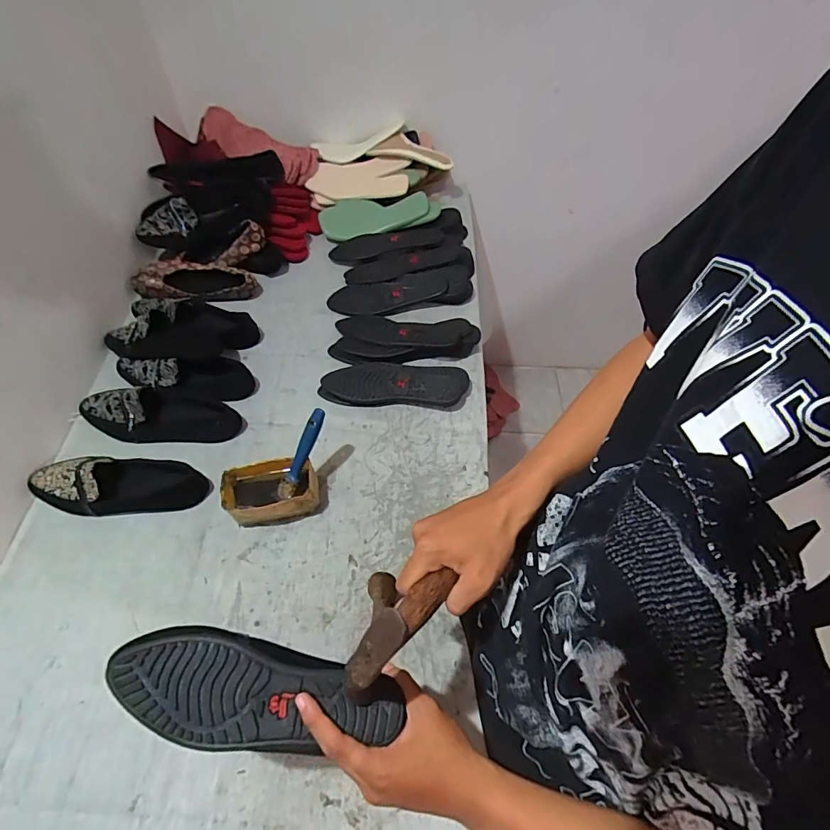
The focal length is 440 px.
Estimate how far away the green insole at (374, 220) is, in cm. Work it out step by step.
Opposite edges: (319, 225), (429, 202)
True size across the line of sight ~ 24.7 cm
Apparent size = sqrt((429 - 319)**2 + (225 - 202)**2) = 112 px
Depth = focal length * true size / apparent size = 440 * 24.7 / 112 = 97.0 cm
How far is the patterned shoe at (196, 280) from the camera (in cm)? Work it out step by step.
Opposite edges: (130, 280), (261, 288)
True size across the line of sight ~ 25.7 cm
Apparent size = sqrt((261 - 130)**2 + (288 - 280)**2) = 131 px
Depth = focal length * true size / apparent size = 440 * 25.7 / 131 = 86.3 cm
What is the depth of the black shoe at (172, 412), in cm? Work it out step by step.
Opposite edges: (81, 415), (241, 415)
True size across the line of sight ~ 25.7 cm
Apparent size = 241 - 81 = 160 px
Depth = focal length * true size / apparent size = 440 * 25.7 / 160 = 70.7 cm
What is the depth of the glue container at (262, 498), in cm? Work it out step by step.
Opposite edges: (220, 501), (319, 483)
True size across the line of sight ~ 14.5 cm
Apparent size = sqrt((319 - 220)**2 + (501 - 483)**2) = 101 px
Depth = focal length * true size / apparent size = 440 * 14.5 / 101 = 63.2 cm
